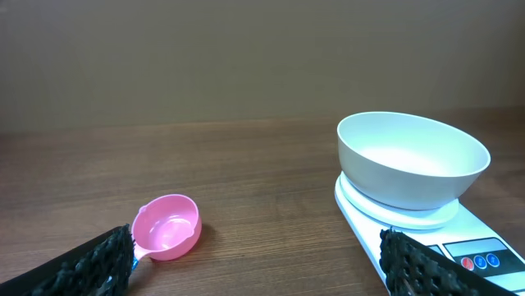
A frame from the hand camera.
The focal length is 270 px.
the pink plastic scoop seen at 166,227 left or right of hand: left
the white scale seen at 445,227 forward distance from tips along the gripper's pointing direction: 6.4 inches
fingertips to the white bowl seen at 413,160: 14.2 inches
